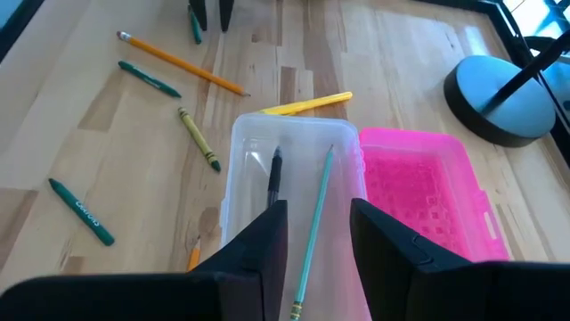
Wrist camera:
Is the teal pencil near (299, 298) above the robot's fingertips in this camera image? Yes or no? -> No.
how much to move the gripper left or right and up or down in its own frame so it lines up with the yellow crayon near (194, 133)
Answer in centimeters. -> It's 11.4cm to the left and 2.5cm down.
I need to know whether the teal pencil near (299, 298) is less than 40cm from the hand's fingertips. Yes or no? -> yes
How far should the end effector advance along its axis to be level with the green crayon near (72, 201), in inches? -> It's 5.1in.
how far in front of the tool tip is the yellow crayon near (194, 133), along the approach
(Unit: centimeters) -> Around 20.3cm to go.
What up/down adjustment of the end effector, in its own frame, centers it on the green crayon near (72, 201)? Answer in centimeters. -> Shift 6.8cm down.
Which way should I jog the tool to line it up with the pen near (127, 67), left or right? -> From what I can see, left.
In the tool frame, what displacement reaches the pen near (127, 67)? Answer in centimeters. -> Go 20.2cm to the left, 4.1cm up and 25.5cm forward.
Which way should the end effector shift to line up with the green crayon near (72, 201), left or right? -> It's left for the green crayon near (72, 201).
